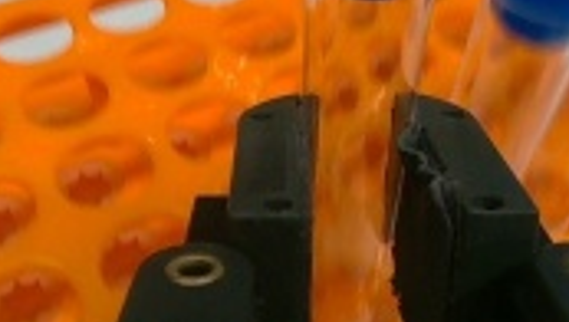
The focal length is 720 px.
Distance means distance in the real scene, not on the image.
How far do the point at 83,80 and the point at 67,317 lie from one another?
0.057m

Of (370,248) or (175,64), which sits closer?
(370,248)

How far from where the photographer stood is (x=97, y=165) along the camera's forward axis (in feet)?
0.461

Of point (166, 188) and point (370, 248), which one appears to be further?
point (166, 188)

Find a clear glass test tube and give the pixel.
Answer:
[360,90]

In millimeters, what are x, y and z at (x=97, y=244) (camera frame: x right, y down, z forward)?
(-33, 15, 125)

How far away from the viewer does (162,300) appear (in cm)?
6.7

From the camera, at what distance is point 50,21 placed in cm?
16.6

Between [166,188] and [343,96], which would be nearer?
[343,96]

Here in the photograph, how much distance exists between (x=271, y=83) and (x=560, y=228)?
65 mm

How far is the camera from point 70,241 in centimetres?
12.5

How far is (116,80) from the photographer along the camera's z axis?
0.499 ft

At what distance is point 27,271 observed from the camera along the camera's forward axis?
12.2cm

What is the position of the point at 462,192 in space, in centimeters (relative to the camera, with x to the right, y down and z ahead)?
(1.9, 0.3, 7.7)

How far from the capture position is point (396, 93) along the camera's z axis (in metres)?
0.081

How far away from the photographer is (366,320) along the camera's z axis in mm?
96

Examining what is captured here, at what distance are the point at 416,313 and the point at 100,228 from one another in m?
0.064
